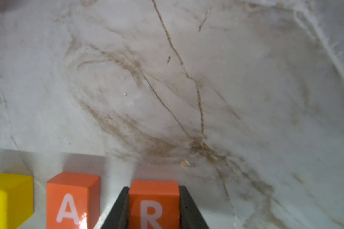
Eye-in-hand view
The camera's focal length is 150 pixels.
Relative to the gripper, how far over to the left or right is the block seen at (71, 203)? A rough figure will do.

5 cm to the left

